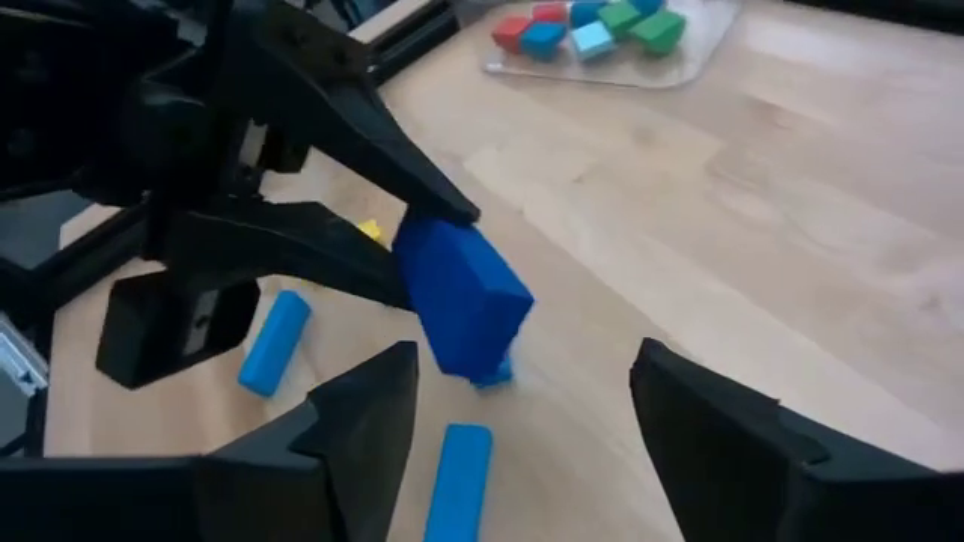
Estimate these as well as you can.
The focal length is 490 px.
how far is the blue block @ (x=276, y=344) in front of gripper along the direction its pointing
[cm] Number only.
21.8
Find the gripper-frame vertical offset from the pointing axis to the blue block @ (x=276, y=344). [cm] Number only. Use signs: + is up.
-11.6
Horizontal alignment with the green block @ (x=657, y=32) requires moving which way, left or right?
right
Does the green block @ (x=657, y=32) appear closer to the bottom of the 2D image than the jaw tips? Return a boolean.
False
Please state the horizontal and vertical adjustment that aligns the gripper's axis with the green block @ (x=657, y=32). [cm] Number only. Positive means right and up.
[13.6, 10.5]
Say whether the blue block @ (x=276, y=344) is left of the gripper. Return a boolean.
True
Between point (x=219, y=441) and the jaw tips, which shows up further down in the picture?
Point (x=219, y=441)
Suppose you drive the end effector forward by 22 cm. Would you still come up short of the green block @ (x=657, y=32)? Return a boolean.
True
